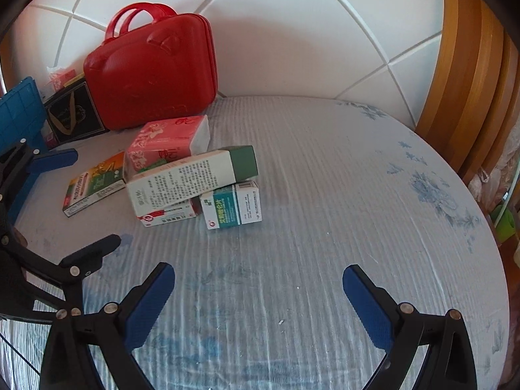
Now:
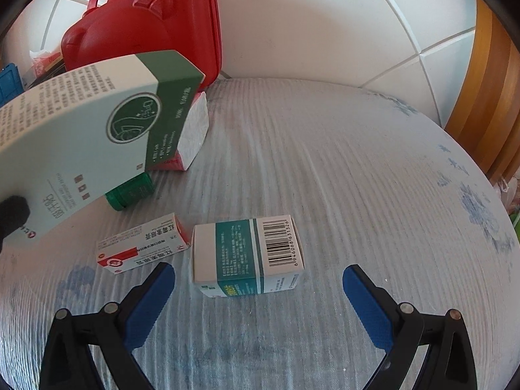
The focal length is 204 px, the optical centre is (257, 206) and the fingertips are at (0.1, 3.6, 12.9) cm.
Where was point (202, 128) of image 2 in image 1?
[206, 140]
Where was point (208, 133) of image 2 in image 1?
[209, 144]
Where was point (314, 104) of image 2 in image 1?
[290, 117]
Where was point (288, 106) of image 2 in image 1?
[269, 120]
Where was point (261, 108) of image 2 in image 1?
[248, 123]
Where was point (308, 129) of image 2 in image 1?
[282, 138]
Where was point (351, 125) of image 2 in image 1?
[317, 132]
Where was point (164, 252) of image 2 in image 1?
[180, 216]
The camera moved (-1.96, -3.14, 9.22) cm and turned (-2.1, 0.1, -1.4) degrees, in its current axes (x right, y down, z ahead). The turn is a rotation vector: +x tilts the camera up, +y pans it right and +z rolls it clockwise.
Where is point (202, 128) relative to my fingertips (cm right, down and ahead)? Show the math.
Match in image 1: (206, 140)
Lens distortion: small
With the camera's turn undone = (206, 140) rotated by (2.1, -0.1, 1.4) degrees = (207, 130)
Parallax in x = 207 - 202 = 5 px, too small to triangulate
Depth by eye ≈ 21.2 cm
Right of the camera ≈ -6.1 cm
Down from the camera ≈ -8.8 cm
Offset = (right, down, depth) - fingertips = (-6.1, -8.8, 21.2) - (0.1, 3.6, 12.9) = (-6.2, -12.4, 8.3) cm
Is that point where the fingertips would close? no
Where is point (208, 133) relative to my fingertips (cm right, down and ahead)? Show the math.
Match in image 1: (209, 144)
Lens distortion: small
With the camera's turn undone = (209, 144) rotated by (2.1, -0.1, 1.4) degrees = (210, 135)
Parallax in x = 210 - 208 = 2 px, too small to triangulate
Depth by eye ≈ 23.3 cm
Right of the camera ≈ -6.0 cm
Down from the camera ≈ -9.0 cm
Offset = (right, down, depth) - fingertips = (-6.0, -9.0, 23.3) - (0.1, 3.6, 12.9) = (-6.1, -12.6, 10.4) cm
Is that point where the fingertips would close? no
